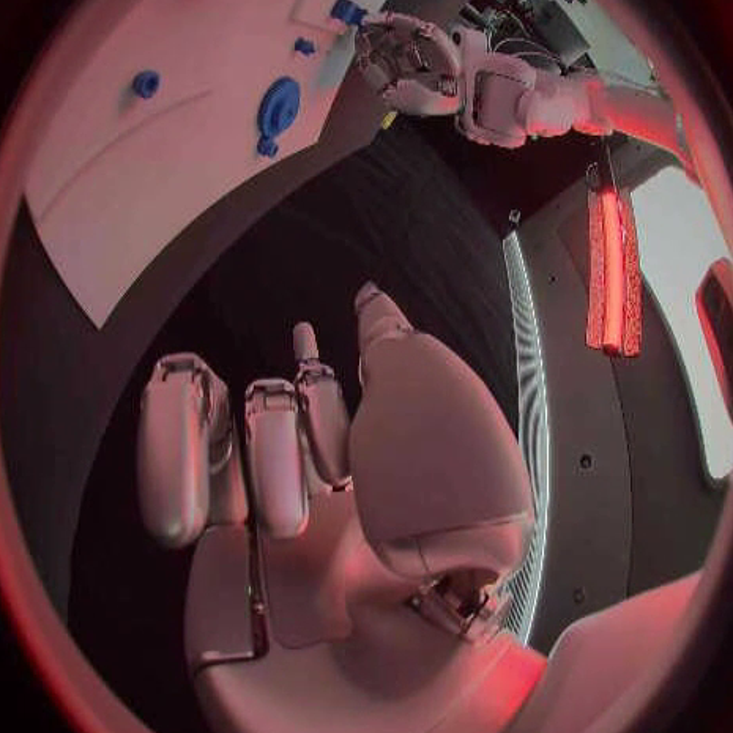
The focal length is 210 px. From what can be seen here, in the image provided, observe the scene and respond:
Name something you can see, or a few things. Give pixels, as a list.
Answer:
- board [148, 163]

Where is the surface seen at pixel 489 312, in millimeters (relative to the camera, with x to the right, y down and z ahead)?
(873, -305, 1350)

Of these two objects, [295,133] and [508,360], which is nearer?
[295,133]

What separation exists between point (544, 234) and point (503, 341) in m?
1.422

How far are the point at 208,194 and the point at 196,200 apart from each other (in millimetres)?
18

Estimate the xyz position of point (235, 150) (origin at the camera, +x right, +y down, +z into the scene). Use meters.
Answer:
(-0.140, -0.185, 0.157)

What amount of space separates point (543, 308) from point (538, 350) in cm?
36.7

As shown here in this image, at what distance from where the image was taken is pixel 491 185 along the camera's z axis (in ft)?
6.769

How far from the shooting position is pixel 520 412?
1.266 meters

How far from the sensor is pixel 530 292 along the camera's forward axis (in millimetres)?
1635

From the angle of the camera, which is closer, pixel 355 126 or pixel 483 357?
pixel 355 126

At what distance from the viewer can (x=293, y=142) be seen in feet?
0.798

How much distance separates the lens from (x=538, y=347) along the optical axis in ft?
4.477

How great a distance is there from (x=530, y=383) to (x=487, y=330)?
1.667ft

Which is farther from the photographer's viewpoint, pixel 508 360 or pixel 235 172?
pixel 508 360

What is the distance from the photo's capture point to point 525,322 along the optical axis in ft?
5.116

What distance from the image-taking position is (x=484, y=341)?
119.8 centimetres

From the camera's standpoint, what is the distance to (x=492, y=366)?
1.178 meters
